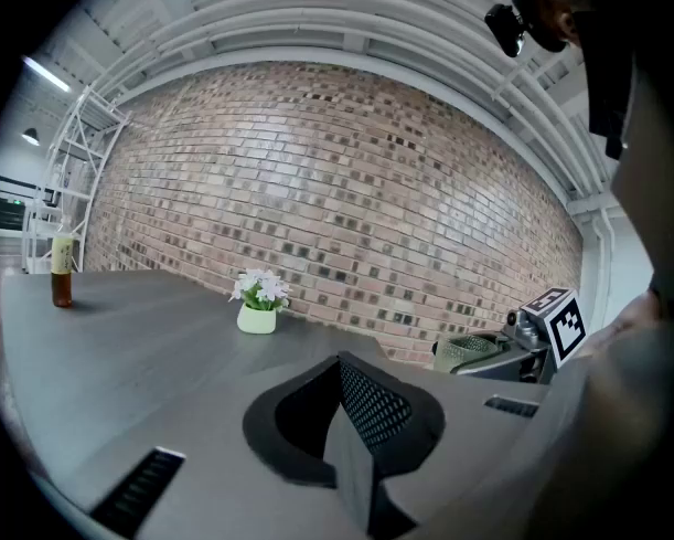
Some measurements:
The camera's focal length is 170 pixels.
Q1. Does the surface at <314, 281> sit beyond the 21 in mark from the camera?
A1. Yes.

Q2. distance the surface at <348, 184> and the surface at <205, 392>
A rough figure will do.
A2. They're about 33 in apart.

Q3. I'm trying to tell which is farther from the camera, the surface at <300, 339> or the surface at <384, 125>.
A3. It's the surface at <384, 125>.

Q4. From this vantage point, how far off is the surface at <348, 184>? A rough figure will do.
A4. 28 in or so.

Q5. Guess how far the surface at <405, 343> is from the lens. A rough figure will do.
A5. Somewhere near 30 in.

